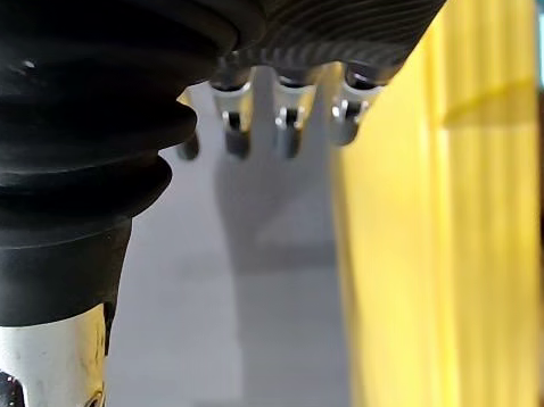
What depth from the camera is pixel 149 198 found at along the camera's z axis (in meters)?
0.07

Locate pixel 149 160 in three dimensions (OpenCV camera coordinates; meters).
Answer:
(-0.028, -0.010, 0.077)

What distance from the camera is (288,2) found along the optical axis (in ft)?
0.26

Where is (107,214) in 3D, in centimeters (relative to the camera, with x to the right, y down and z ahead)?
(-3.2, 0.2, 6.5)

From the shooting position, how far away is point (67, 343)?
0.08 metres

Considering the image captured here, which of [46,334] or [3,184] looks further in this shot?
[46,334]

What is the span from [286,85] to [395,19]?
6.6 cm

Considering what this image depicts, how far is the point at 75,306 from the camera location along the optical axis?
0.08m

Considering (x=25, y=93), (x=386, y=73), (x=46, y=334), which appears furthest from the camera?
(x=386, y=73)

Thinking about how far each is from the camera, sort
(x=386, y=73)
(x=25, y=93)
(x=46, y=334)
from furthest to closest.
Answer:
(x=386, y=73) → (x=46, y=334) → (x=25, y=93)

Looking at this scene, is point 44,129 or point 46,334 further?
point 46,334

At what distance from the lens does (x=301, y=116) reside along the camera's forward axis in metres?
0.18

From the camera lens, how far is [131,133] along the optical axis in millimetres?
59

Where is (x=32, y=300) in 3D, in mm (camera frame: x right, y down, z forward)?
(-53, 22, 72)

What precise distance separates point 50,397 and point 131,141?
0.07 metres

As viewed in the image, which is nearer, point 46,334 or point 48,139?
point 48,139

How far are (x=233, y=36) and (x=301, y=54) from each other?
0.123 feet

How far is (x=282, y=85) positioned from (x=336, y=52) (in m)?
0.05

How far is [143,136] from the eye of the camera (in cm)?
6.1

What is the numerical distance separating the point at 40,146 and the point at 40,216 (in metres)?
0.01

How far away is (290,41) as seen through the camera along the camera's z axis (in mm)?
92

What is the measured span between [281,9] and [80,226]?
65 mm

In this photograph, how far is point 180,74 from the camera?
63 millimetres
